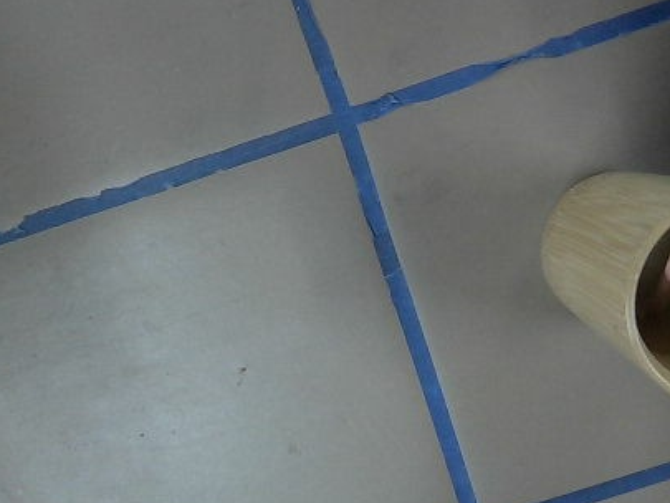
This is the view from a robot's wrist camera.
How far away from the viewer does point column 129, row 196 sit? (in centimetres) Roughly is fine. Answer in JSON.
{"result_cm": 40}
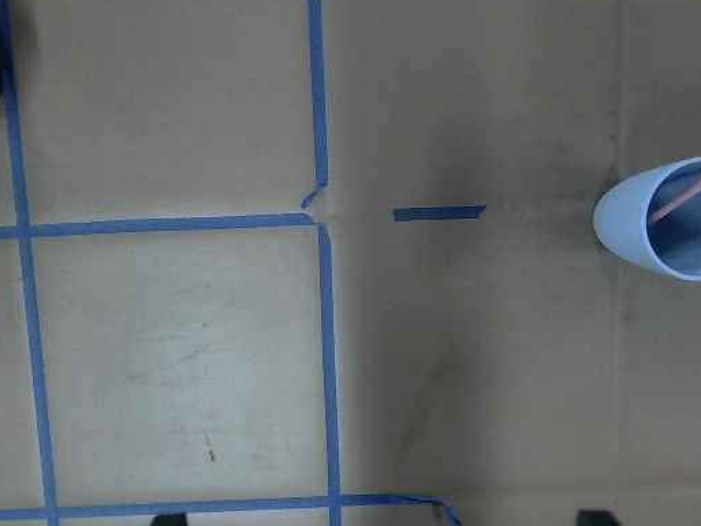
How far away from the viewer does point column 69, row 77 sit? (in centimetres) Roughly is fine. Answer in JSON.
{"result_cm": 49}
